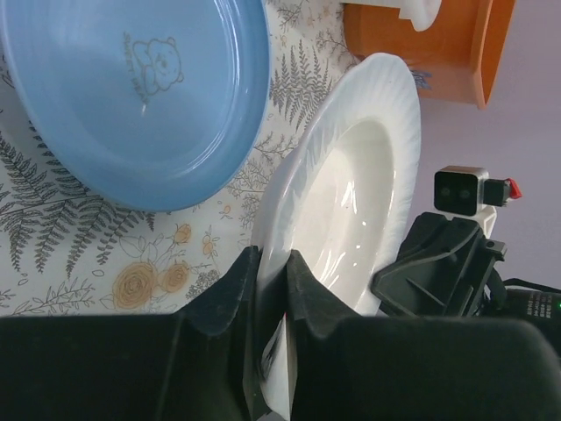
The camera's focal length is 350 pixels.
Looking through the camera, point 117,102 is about 8 in away.
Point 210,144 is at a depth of 11 in.
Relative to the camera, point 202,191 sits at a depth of 11 in.
